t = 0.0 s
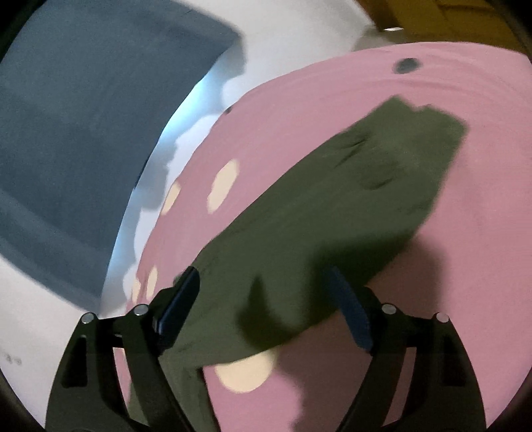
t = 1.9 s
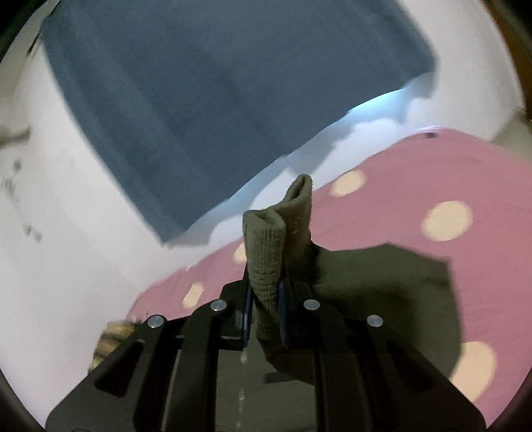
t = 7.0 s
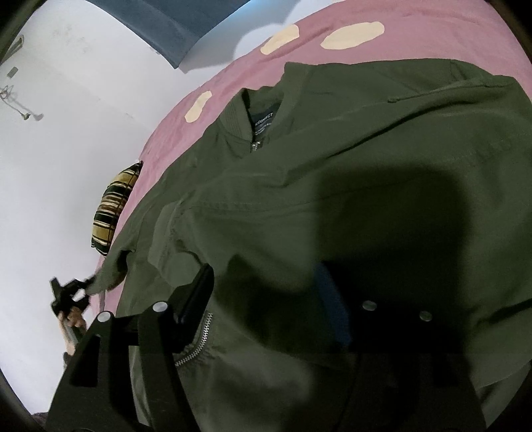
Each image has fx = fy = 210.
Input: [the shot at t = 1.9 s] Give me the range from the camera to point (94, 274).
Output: 0.942m
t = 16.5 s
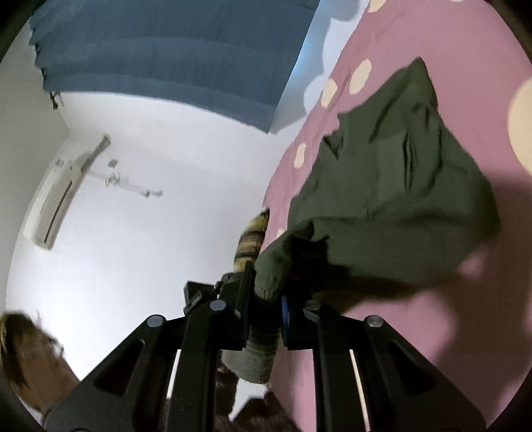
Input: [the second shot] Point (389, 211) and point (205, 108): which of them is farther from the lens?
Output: point (205, 108)
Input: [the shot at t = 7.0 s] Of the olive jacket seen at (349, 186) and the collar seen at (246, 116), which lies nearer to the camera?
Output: the olive jacket
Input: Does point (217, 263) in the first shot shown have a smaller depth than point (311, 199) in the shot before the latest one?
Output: no
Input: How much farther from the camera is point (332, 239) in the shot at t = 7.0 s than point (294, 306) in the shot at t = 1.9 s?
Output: 0.039m
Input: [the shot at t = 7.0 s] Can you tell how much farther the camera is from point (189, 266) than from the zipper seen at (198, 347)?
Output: 0.050m
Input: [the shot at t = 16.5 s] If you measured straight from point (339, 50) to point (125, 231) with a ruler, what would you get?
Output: 1.582m
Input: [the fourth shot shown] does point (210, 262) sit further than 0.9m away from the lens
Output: yes
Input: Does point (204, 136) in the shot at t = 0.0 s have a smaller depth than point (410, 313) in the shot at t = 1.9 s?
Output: no
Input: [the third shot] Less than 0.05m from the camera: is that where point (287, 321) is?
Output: no
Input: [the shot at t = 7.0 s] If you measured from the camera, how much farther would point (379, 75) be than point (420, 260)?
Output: 0.049m
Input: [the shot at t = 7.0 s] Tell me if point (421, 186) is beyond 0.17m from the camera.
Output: no
